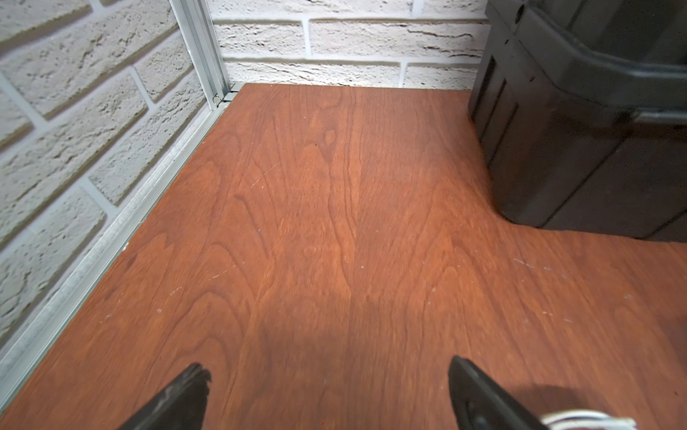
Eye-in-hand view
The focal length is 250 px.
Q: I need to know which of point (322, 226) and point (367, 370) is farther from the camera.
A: Point (322, 226).
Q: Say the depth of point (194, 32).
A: ~34.1 cm.
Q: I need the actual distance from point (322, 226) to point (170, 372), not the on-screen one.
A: ~14.4 cm.
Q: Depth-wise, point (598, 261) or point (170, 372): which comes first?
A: Point (170, 372).
